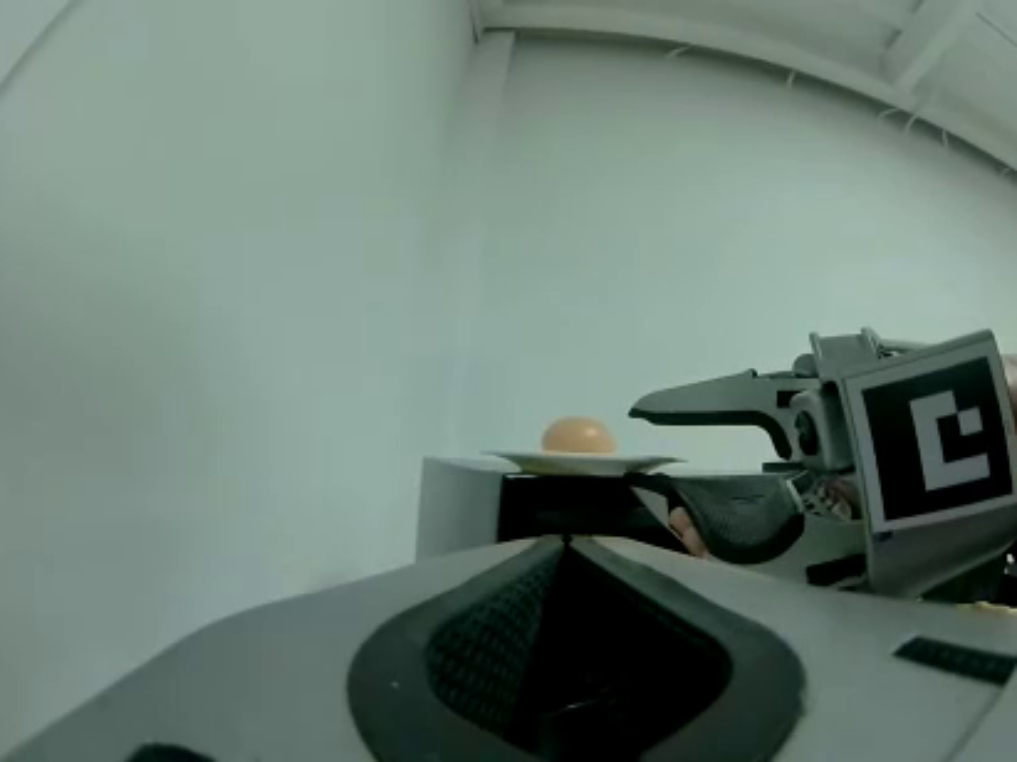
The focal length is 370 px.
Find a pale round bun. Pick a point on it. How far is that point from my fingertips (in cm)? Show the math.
Where the fingertips would meet: pixel (583, 526), depth ≈ 11.0 cm
Pale round bun: pixel (572, 434), depth ≈ 26.9 cm
Forward = object depth − fingertip depth = 26.9 − 11.0 = 15.9 cm
Right of the fingertips ≈ 0.3 cm
Down from the fingertips ≈ 0.5 cm
Distance = √(forward² + right² + down²) = √(15.9² + 0.3² + 0.5²) = 15.9 cm
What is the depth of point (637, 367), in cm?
104.0
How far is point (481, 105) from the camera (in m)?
1.18
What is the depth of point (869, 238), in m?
1.16
